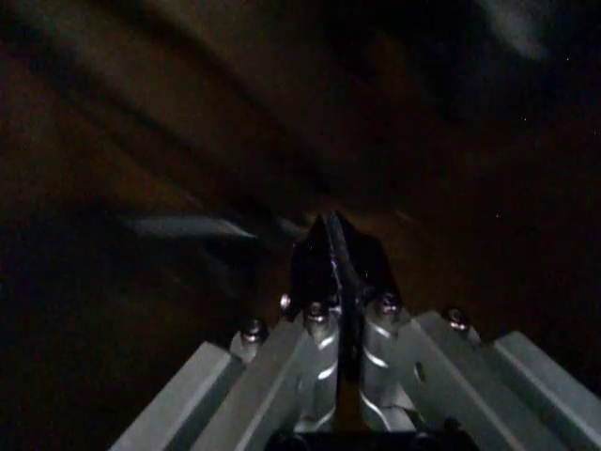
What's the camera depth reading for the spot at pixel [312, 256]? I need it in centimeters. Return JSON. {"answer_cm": 12}
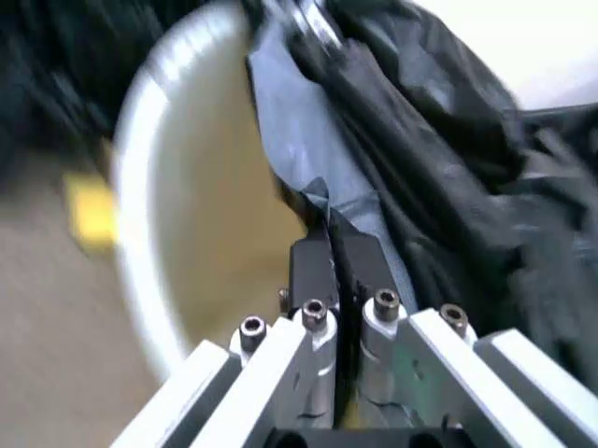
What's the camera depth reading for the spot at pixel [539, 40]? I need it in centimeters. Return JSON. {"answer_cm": 39}
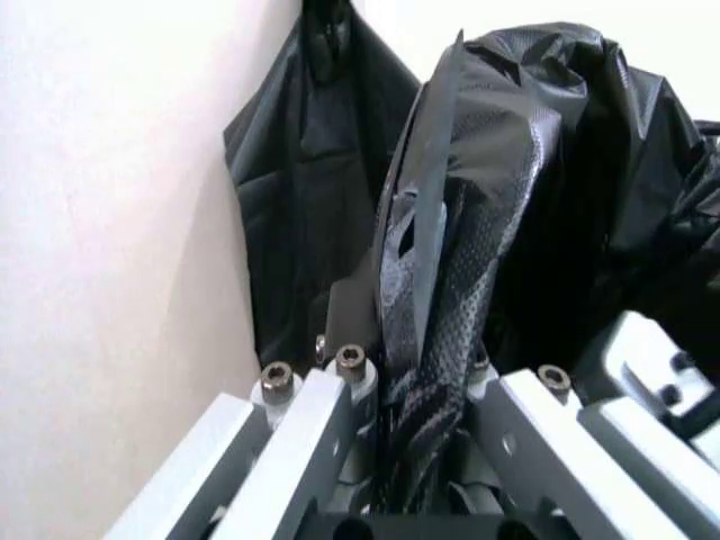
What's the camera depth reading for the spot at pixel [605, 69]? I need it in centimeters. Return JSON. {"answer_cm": 16}
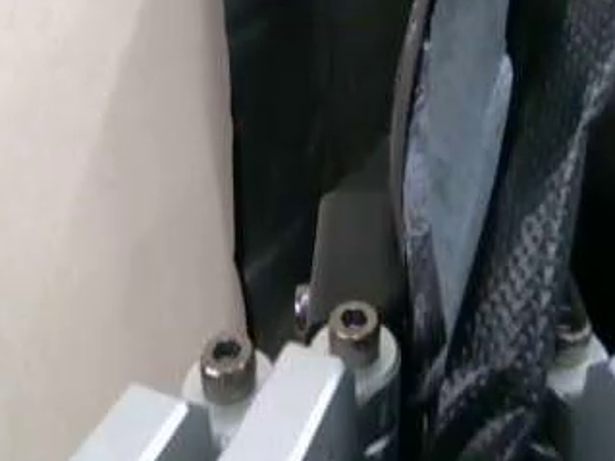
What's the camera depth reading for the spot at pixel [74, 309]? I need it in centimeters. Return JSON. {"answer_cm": 40}
